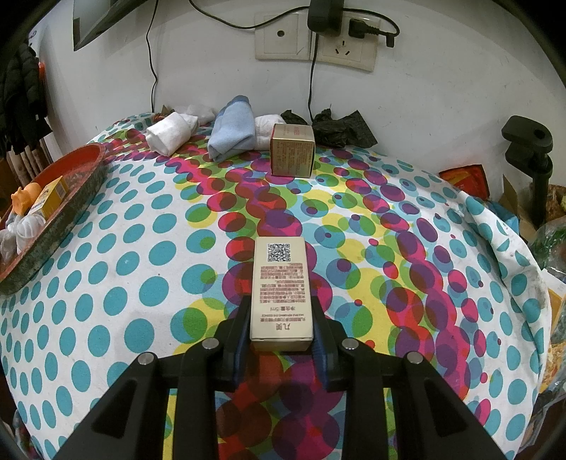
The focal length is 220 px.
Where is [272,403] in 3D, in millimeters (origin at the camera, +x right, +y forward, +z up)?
(-3, 93, -85)

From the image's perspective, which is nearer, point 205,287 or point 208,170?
point 205,287

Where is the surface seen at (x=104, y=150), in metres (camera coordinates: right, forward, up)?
(-0.262, 0.225, 0.140)

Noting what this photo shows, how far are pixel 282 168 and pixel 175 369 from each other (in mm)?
194

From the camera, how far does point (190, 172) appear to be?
22.9 centimetres

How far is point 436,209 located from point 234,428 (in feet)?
0.886

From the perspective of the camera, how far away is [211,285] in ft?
0.458

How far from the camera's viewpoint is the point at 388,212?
0.191m

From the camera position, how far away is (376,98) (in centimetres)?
22.2

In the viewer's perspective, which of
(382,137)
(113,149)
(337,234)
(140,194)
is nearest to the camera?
(337,234)

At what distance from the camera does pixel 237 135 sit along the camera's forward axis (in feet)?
0.714

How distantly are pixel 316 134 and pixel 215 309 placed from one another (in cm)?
24.3

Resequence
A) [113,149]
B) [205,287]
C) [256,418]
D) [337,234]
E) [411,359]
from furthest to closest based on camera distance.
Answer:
[113,149] → [337,234] → [205,287] → [256,418] → [411,359]

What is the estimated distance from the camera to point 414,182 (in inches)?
9.12

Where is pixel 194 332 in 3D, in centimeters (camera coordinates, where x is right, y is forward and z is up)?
(-5.1, 11.8, -5.4)

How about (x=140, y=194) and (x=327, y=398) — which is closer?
(x=327, y=398)

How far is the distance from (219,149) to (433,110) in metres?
0.280

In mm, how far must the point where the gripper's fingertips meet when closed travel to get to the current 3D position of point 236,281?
35

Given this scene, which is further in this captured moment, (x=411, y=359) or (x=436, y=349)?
(x=436, y=349)

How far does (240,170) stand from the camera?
9.06 inches

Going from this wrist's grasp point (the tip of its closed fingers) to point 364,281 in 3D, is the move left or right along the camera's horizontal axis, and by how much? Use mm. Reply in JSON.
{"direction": "right", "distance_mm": 58}

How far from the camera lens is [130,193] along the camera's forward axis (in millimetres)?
209

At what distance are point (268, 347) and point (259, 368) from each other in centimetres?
1.9

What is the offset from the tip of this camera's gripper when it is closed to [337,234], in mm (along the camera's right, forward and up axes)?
(46, 41, 44)

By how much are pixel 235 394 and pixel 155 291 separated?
89 mm

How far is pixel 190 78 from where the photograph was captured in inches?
11.79

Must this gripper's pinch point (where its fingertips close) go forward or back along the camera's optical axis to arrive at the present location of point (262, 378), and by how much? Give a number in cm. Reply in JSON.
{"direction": "back", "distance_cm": 2.7}
